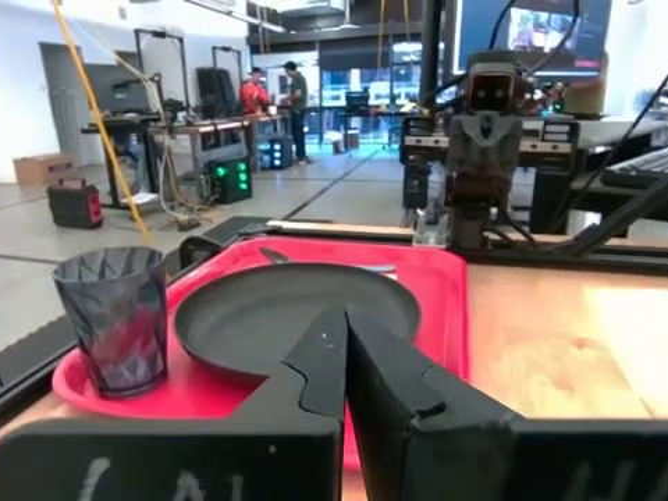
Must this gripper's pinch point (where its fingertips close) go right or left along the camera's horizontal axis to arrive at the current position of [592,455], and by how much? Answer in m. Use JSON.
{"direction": "right", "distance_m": 0.018}

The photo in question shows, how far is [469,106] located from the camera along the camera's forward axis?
53.2 cm

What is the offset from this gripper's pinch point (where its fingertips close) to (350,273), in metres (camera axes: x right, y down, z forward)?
(0.016, 0.008, 0.451)

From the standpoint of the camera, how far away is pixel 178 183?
5009 mm

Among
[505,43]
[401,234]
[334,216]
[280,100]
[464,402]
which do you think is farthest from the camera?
[280,100]

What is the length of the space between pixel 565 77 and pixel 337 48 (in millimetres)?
5153

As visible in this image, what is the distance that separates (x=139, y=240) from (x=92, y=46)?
3029mm

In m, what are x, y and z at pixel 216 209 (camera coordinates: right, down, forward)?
(-1.241, -0.432, 4.673)

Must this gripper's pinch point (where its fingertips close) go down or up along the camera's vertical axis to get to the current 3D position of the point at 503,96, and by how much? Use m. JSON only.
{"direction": "up", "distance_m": 0.190}

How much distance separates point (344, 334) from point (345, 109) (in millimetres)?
6161

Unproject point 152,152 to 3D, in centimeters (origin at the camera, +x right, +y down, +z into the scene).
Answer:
(-197.6, -106.7, 477.0)

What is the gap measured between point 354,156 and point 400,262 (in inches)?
238.72

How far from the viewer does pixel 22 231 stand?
4.17m

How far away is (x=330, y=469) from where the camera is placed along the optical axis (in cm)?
3.6

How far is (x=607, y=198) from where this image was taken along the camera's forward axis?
84.8 cm

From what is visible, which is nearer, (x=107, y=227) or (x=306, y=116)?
(x=107, y=227)

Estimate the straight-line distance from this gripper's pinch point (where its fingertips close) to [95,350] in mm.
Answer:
321

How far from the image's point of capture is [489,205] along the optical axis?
2.228 feet

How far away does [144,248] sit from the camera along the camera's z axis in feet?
1.33

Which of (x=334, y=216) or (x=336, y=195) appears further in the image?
(x=336, y=195)

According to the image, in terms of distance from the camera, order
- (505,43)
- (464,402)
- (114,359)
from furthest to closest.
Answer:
(505,43)
(114,359)
(464,402)

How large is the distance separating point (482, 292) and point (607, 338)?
149 mm

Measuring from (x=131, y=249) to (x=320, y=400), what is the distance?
0.39m

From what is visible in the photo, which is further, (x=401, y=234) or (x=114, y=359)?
(x=401, y=234)

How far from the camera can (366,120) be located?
6.26 m

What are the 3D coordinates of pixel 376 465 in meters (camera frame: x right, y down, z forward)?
(0.007, 0.037, 0.077)

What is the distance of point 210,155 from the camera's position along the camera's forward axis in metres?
4.96
